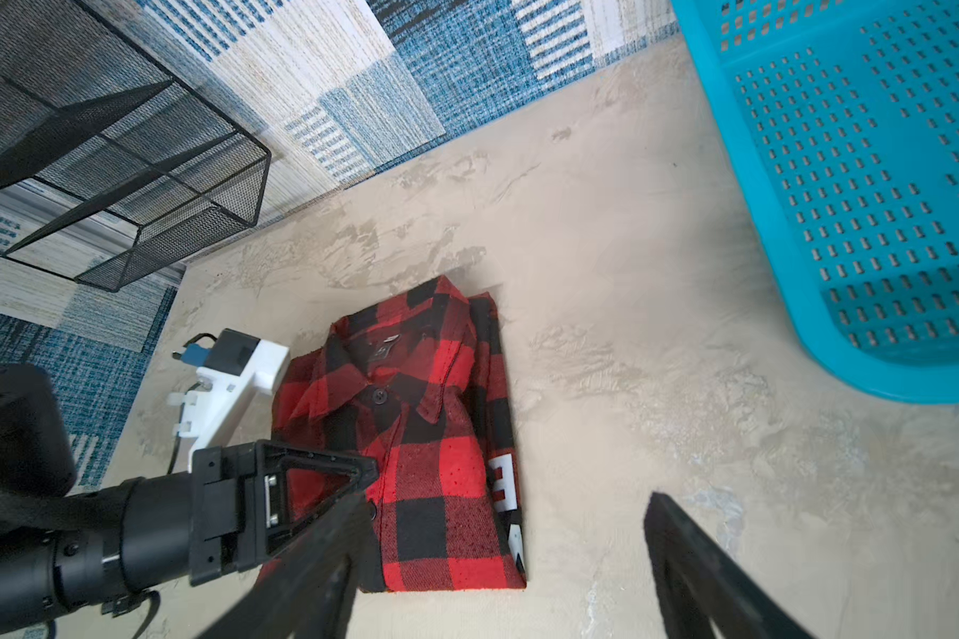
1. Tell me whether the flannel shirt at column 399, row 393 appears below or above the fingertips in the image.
Above
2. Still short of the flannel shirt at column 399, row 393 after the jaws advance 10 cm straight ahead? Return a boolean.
True
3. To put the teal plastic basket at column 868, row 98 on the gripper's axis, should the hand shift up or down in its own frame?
up
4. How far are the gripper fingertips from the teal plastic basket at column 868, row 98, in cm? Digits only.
38.7
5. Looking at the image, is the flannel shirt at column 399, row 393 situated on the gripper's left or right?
left
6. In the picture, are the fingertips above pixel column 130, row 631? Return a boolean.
True
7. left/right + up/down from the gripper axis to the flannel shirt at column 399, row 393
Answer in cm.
left 8.7 and down 10.6
